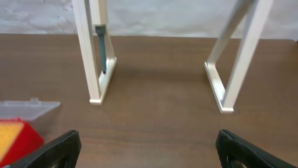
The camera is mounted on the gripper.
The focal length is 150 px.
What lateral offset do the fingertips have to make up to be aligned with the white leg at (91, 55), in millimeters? 106 mm left
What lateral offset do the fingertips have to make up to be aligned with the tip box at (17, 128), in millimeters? 202 mm left
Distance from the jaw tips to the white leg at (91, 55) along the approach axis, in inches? 7.6 in
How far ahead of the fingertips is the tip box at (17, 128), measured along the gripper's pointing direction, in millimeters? 95 mm
